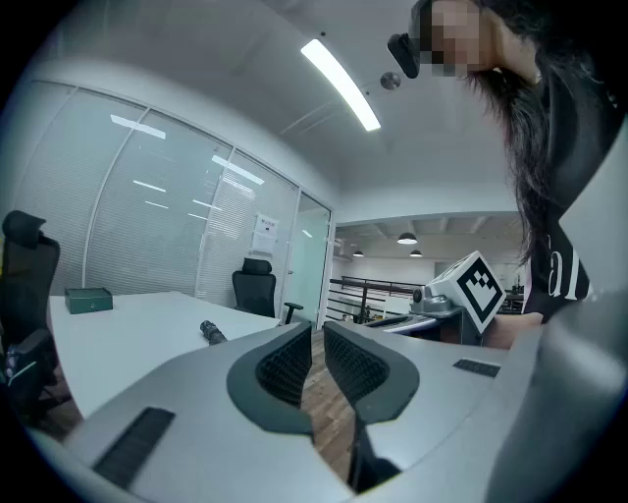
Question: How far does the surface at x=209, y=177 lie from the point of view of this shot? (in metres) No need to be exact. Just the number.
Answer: 1.2

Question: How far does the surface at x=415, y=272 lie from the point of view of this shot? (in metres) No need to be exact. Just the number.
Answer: 4.2

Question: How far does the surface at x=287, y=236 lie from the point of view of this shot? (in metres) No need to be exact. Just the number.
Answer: 2.0

